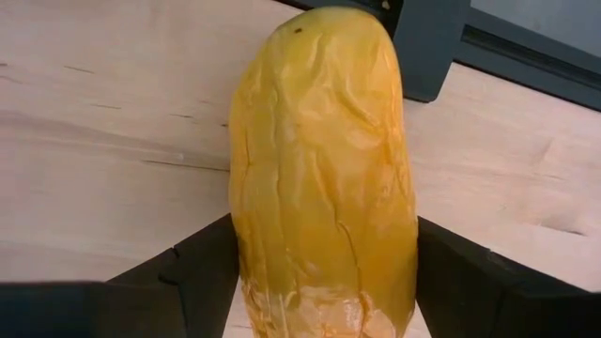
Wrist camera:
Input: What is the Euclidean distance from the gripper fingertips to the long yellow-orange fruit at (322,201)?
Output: 4 centimetres
